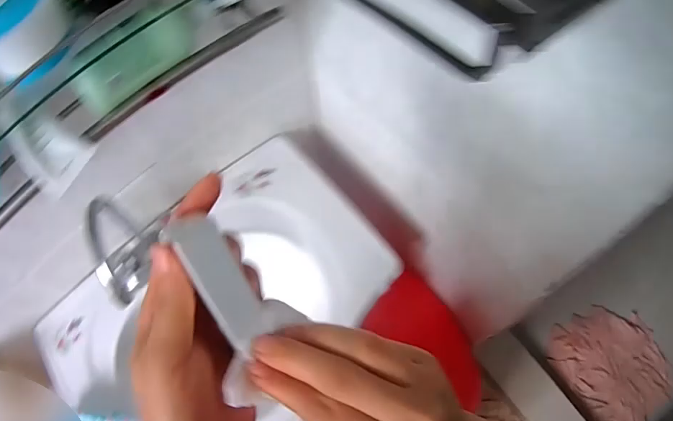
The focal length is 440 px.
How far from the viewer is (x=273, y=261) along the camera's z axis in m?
0.720

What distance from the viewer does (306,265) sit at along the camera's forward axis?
2.308 ft

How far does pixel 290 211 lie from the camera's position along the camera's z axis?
734 mm

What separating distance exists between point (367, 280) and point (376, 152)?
214mm

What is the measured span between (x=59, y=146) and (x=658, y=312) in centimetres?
198.1

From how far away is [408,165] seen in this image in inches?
26.31

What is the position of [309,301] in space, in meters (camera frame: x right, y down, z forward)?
(-0.044, 0.145, 0.695)

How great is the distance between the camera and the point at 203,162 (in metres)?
0.724

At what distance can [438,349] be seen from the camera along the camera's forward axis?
2.622ft

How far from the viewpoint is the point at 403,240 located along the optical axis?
0.847m

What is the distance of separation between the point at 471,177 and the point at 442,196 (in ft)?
0.332

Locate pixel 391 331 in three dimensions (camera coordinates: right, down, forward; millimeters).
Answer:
(95, 205, 732)

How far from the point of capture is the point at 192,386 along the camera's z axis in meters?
0.190

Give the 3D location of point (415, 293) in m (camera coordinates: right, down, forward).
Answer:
(0.148, 0.155, 0.814)

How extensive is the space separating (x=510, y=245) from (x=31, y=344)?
901mm

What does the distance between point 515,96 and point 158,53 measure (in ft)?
1.098

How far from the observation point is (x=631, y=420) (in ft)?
4.022
